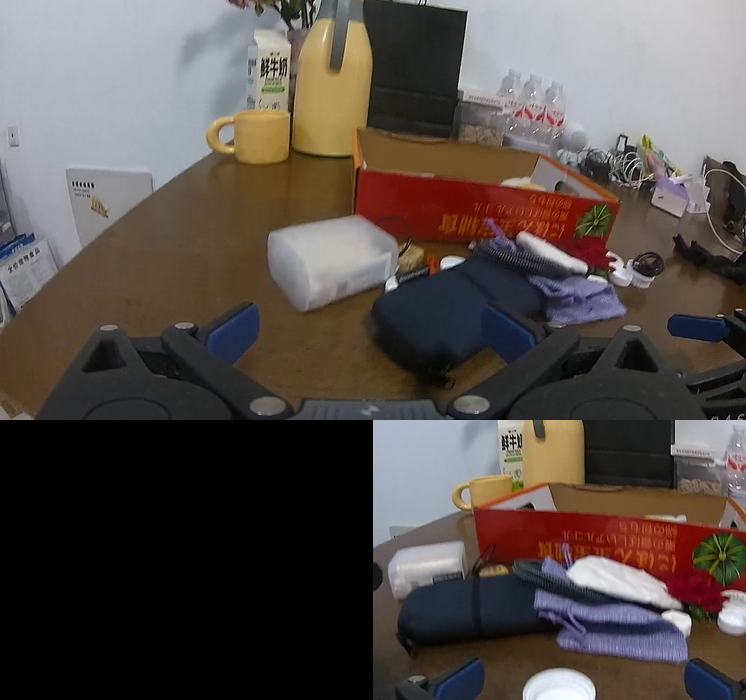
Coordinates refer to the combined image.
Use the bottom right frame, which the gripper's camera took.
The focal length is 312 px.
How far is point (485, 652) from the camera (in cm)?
22.4
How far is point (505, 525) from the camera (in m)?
0.349
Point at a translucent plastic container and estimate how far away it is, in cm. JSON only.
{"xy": [427, 567], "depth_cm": 29.0}
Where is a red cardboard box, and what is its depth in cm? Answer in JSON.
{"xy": [615, 548], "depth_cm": 32.2}
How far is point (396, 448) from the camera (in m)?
1.048
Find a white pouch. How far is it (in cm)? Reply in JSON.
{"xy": [619, 582], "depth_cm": 25.3}
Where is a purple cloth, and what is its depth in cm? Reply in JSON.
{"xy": [619, 633], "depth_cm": 23.2}
